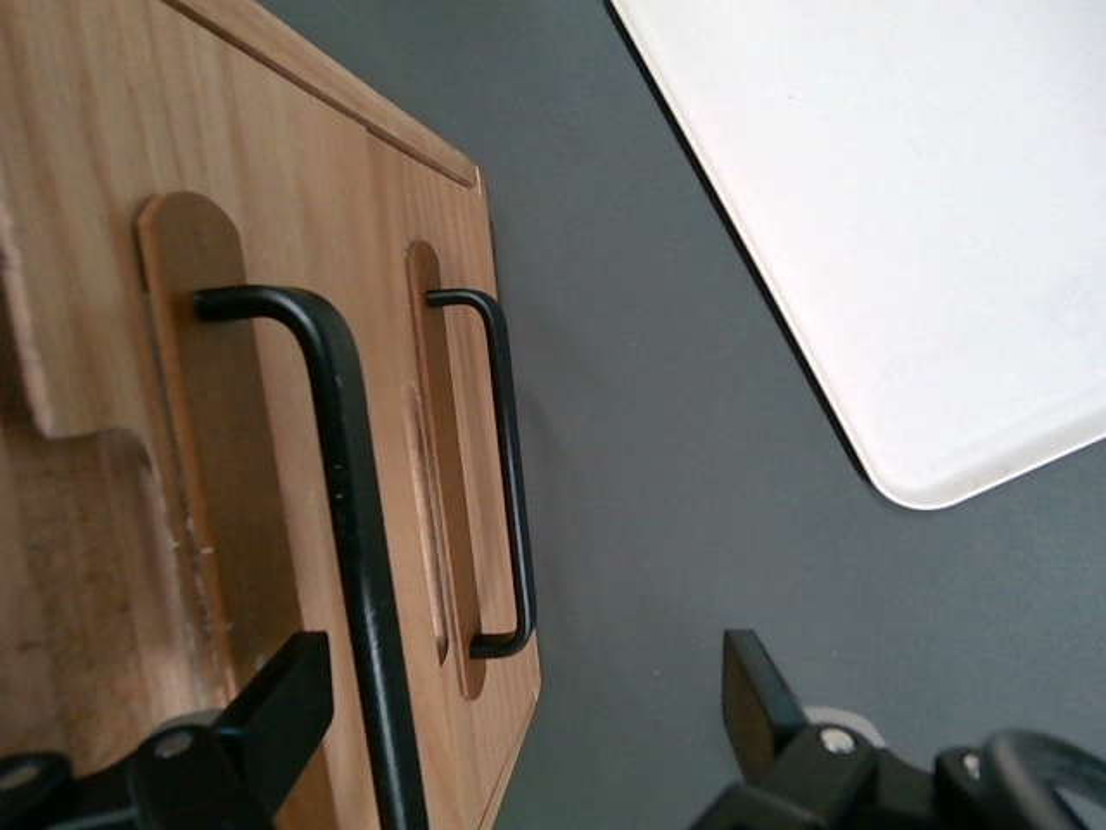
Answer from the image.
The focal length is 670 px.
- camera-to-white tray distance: 36.0 centimetres
